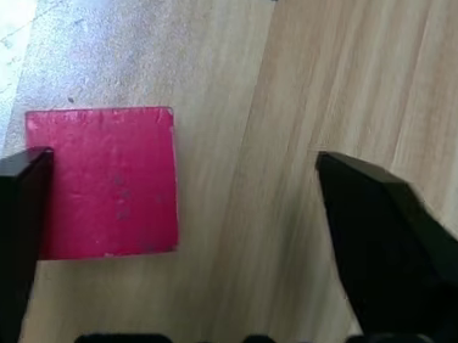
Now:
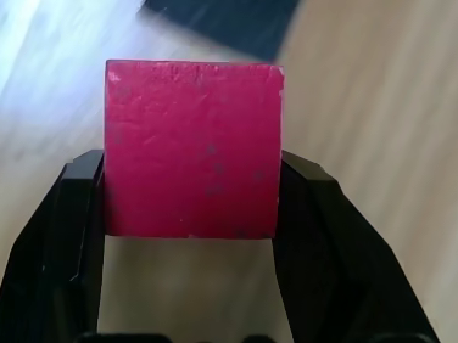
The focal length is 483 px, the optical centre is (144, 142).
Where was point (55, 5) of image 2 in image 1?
out of view
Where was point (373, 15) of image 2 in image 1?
out of view
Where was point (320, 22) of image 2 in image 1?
out of view
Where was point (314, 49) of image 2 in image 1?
out of view
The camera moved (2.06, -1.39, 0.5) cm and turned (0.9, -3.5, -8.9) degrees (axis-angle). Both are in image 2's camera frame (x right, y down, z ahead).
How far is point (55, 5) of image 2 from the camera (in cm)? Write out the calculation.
In image 1: out of view, so can't triangulate
Depth by eye ≈ 15.3 cm
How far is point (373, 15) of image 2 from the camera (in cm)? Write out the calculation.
In image 1: out of view, so can't triangulate
Depth by eye ≈ 15.3 cm
